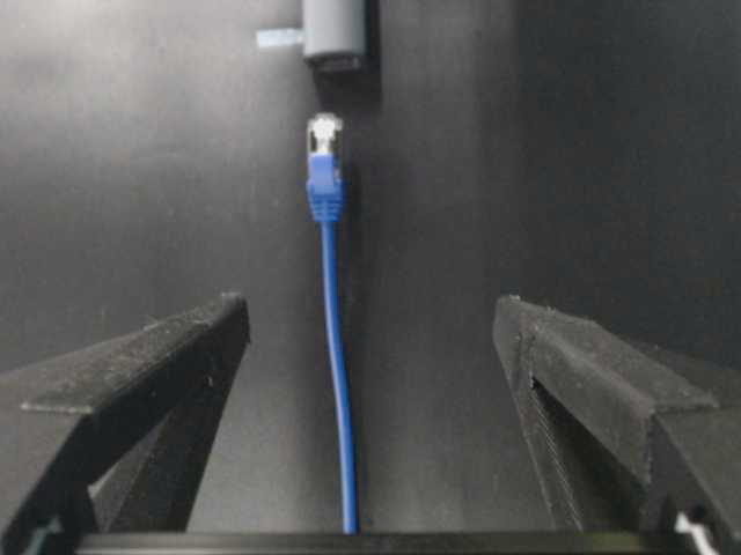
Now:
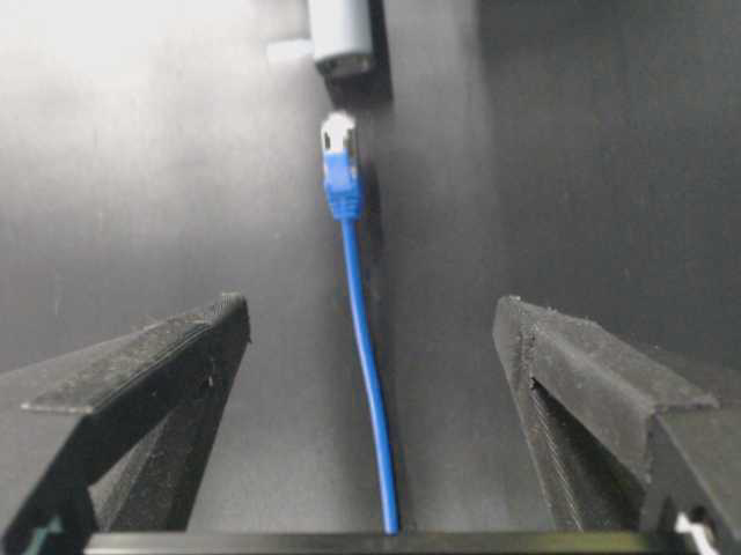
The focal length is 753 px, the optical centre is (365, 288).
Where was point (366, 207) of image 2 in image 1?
[348, 210]
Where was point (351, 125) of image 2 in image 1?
[338, 127]
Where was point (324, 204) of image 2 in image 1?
[306, 203]
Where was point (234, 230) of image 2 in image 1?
[212, 220]
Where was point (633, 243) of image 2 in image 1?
[602, 265]
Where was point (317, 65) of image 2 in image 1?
[306, 59]
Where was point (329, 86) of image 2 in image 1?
[317, 79]
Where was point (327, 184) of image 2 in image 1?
[310, 185]
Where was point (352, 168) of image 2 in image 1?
[337, 171]
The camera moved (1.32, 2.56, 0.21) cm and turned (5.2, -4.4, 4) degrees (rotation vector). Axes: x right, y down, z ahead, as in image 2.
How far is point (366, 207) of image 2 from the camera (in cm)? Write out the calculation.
In image 1: (348, 210)
Lens distortion: small
With the camera's turn undone = (348, 210) rotated by (-5.2, 4.4, -4) degrees = (403, 278)
Disparity in y = 278 - 207 = 71 px
Pixels from centre = 278 - 288 = -10 px
Depth = (focal length * move down - pixels from centre * move ahead) / disparity = (753 * 2.56 - (-10) * 0.21) / 71 = (1927.68 - (-2.1)) / 71 = 1929.78 / 71 = 27.2 cm
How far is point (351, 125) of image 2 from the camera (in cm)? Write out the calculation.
In image 1: (338, 127)
Lens distortion: small
With the camera's turn undone = (338, 127) rotated by (-5.2, 4.4, -4) degrees = (387, 198)
Disparity in y = 198 - 125 = 73 px
Pixels from centre = 198 - 288 = -90 px
Depth = (focal length * move down - pixels from centre * move ahead) / disparity = (753 * 2.56 - (-90) * 0.21) / 73 = (1927.68 - (-18.9)) / 73 = 1946.58 / 73 = 26.7 cm
